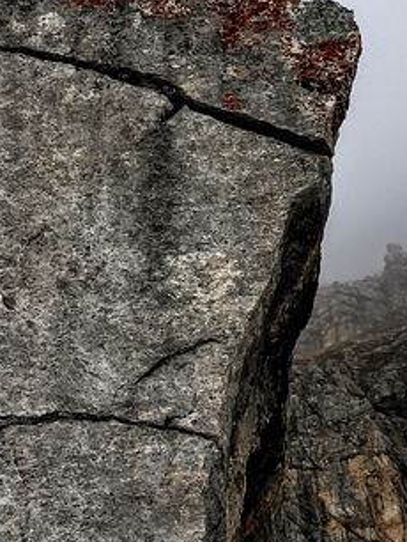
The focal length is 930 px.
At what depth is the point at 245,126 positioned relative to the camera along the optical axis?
26.7 feet

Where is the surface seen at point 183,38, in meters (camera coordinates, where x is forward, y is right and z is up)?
(8.63, -0.19, 2.17)

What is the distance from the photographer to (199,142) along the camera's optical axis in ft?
26.4

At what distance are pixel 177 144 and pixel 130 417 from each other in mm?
2513

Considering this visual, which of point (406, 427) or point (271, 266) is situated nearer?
point (271, 266)

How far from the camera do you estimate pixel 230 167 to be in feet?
26.0

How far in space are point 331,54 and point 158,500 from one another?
4342mm

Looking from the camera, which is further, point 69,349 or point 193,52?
point 193,52

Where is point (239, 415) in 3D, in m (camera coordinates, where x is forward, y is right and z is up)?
(7.65, 0.29, -1.17)

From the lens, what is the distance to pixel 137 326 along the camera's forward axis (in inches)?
284

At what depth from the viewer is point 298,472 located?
2875 inches

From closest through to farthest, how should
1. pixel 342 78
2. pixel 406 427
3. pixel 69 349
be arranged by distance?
pixel 69 349 < pixel 342 78 < pixel 406 427

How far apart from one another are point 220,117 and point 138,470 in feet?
10.6

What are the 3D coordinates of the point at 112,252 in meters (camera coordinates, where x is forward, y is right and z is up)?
(7.55, -0.74, 0.15)

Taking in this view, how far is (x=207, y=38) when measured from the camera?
862 centimetres

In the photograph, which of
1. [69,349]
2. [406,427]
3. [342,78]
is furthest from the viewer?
[406,427]

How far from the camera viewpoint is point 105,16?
8.75 metres

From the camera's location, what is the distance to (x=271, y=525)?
8.66 metres

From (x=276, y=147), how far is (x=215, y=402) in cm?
238

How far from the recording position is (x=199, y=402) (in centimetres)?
687

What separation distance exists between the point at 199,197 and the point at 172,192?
0.76 feet

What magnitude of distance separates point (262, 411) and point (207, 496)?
1793 millimetres

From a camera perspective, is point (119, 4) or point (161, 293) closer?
point (161, 293)
